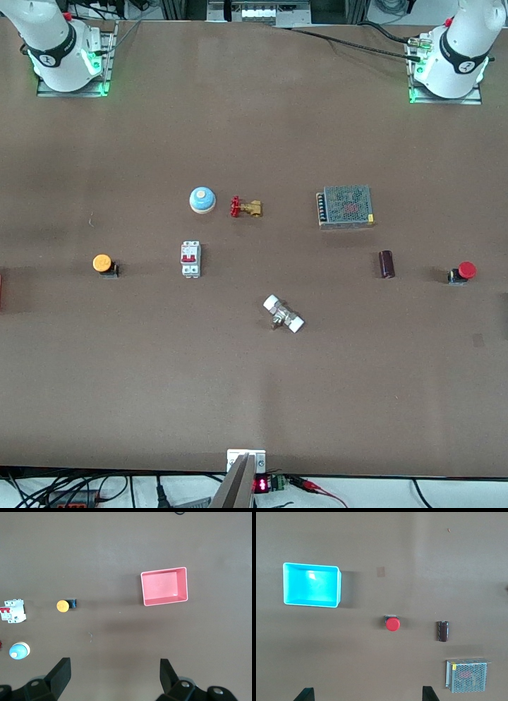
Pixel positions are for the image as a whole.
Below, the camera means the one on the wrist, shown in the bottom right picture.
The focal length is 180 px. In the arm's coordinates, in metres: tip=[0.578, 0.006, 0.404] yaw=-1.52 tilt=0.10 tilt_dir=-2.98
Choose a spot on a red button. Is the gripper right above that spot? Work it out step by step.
Red button: at (392, 623)
Going straight down, the gripper lands at: (376, 617)
Gap right in the picture: about 0.044 m
Gap up in the picture: about -0.005 m
Picture right, in the arm's axes = (cos(yaw), sin(yaw)) = (cos(-1.52), sin(-1.52)) = (0.051, -0.999)
Picture up, in the arm's axes = (-sin(yaw), cos(yaw)) = (0.999, 0.051)
Move = gap right * picture right + gap up * picture up = 0.044 * (0.051, -0.999) + (-0.005) * (0.999, 0.051) = (-0.003, -0.044) m
Goal = tip + move = (0.578, 0.006) + (-0.003, -0.044) = (0.575, -0.038) m
Length of the move = sqrt((-0.003)^2 + (-0.044)^2) = 0.044 m
Lined up (within 0.02 m)? 0.044 >= 0.02, so no
